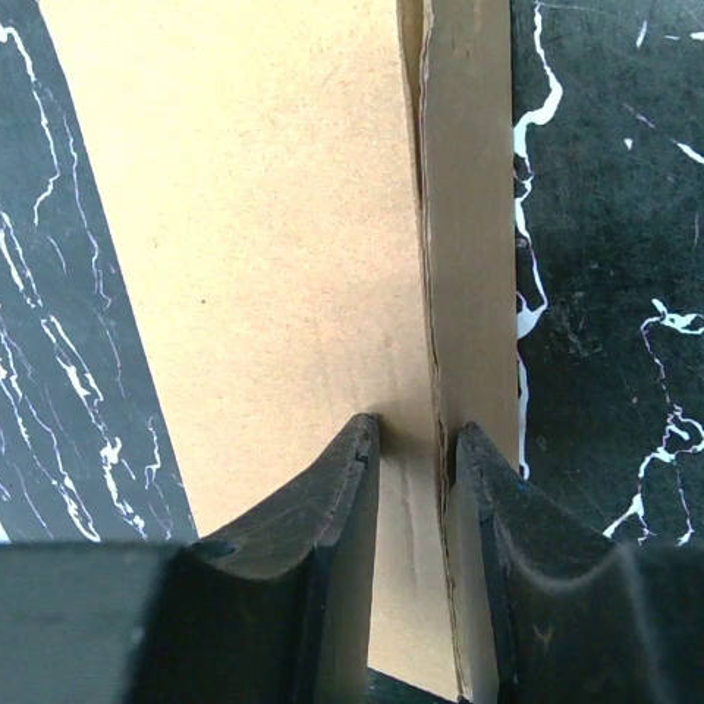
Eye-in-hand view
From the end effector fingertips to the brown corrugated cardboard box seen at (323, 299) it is 39 millimetres.
